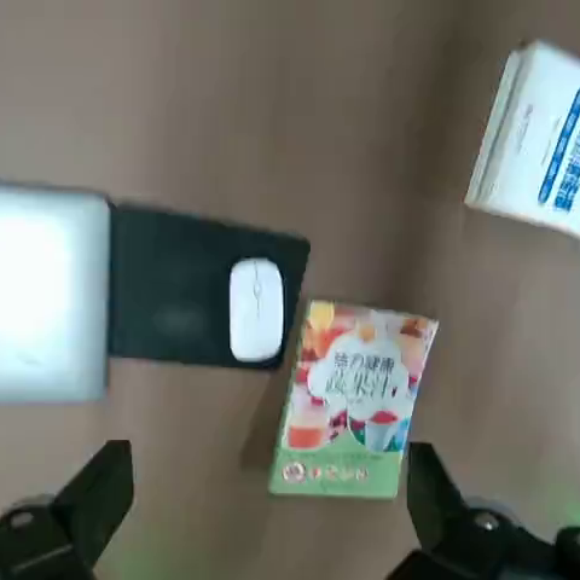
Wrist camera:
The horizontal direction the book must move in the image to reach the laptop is left.
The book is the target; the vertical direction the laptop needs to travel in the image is down.
